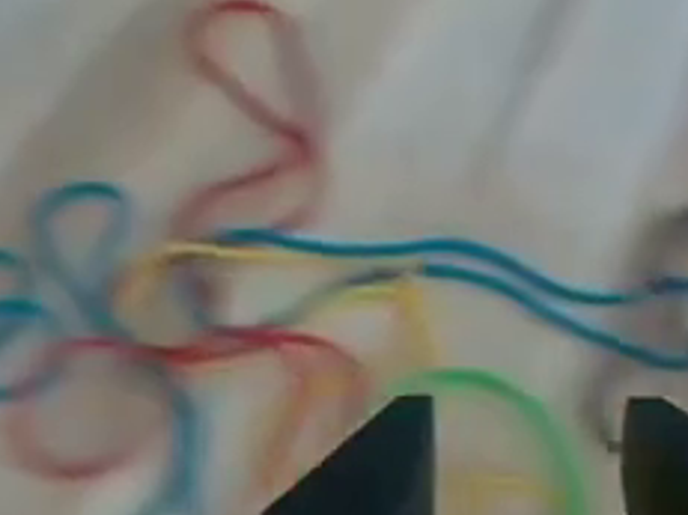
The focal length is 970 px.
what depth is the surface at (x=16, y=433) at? 24.5 cm
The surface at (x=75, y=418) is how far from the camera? 24.6 cm
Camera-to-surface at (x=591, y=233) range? 27.6 cm
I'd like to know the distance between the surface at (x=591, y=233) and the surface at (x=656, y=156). 3.8 cm
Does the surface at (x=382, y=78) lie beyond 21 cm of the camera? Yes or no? yes
